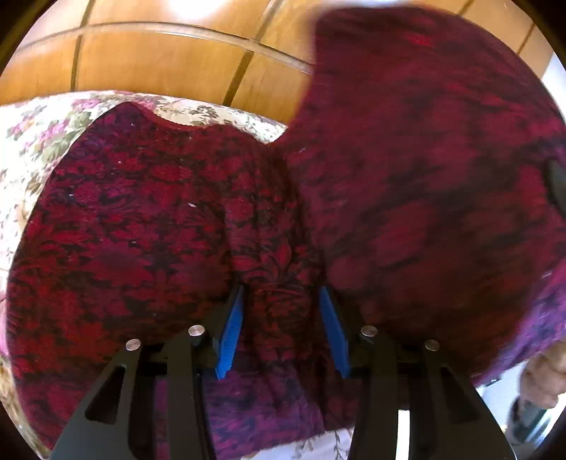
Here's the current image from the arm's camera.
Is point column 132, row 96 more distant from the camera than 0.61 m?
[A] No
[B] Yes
[A] No
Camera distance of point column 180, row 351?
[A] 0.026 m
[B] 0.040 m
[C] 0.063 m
[C] 0.063 m
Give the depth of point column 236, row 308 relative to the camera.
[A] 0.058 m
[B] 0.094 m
[B] 0.094 m
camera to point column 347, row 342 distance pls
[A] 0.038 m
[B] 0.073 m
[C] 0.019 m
[B] 0.073 m
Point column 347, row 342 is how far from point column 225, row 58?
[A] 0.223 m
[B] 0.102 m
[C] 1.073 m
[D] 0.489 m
[D] 0.489 m
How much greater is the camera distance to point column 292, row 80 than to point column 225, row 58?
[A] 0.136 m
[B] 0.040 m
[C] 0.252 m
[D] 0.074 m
[D] 0.074 m
